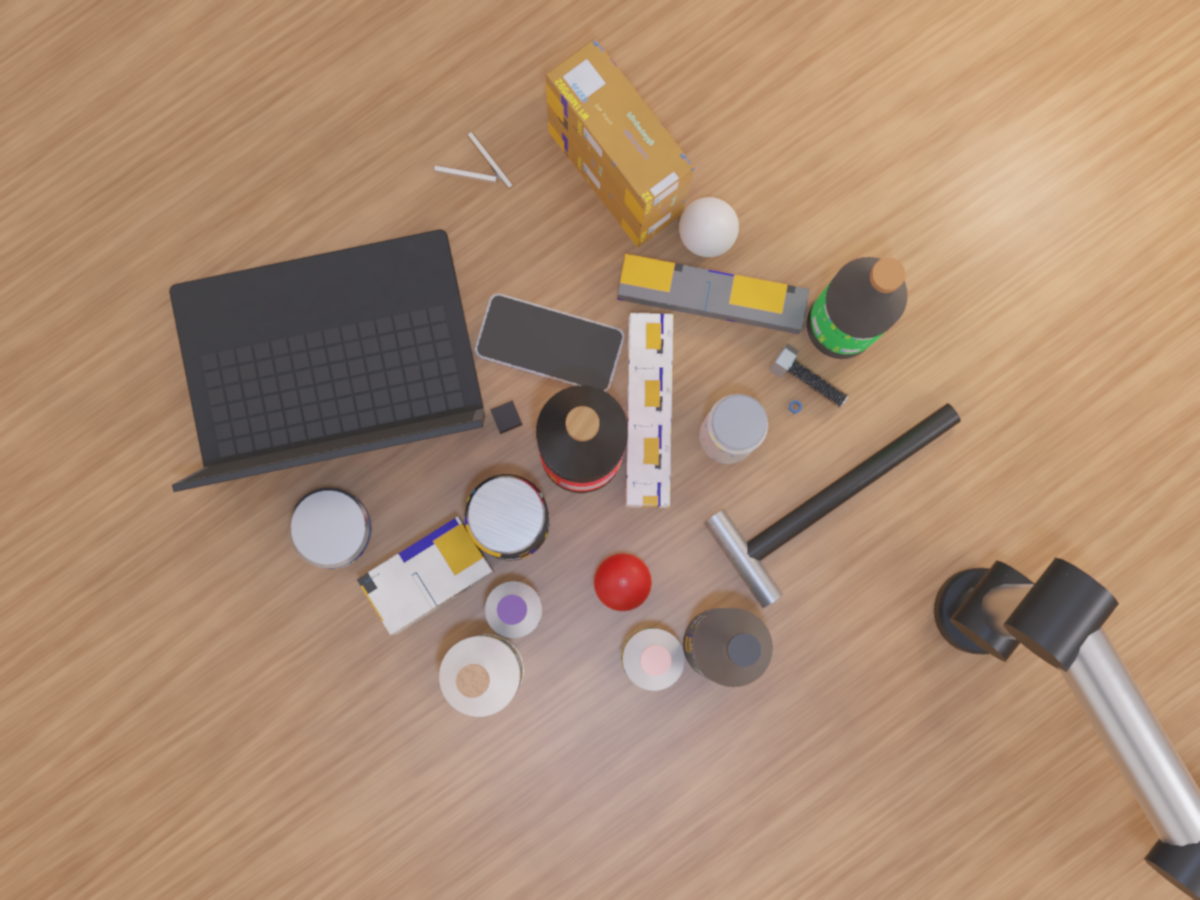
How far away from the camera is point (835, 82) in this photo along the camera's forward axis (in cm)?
201.3

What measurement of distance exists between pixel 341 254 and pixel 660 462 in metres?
0.409

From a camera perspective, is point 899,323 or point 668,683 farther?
point 899,323

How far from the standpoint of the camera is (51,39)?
2005 mm

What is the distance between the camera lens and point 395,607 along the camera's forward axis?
6.175 ft

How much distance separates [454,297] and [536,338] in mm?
98

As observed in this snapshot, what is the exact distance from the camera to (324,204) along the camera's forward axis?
6.539 ft

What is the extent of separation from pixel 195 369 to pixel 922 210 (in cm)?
80.1

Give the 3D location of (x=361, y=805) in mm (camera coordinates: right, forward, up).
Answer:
(-251, 1938, -374)

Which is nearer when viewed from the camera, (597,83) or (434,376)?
(597,83)

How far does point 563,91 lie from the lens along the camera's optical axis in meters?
1.787

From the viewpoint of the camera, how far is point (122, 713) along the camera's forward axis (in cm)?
194.3

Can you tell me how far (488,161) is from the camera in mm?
1993

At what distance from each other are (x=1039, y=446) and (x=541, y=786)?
64.4 cm

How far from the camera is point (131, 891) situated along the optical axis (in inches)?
75.87

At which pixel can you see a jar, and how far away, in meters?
(733, 428), 1.829 meters

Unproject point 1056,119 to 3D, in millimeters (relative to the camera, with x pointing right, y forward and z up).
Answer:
(498, 2013, 361)
